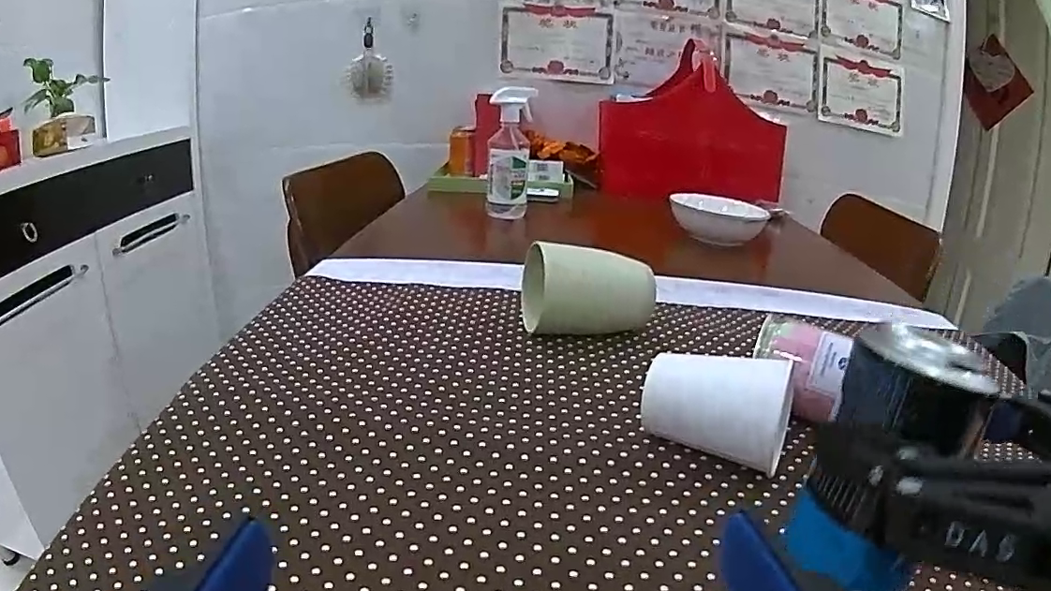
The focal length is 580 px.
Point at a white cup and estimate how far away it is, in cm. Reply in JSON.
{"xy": [723, 406], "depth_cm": 31.2}
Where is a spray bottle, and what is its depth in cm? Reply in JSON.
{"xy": [510, 148], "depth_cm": 88.3}
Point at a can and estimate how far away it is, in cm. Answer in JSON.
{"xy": [916, 385], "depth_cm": 15.6}
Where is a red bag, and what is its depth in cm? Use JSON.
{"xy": [682, 140], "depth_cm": 112.0}
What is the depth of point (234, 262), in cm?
153.8
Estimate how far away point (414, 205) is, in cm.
100.9
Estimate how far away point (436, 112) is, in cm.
132.7
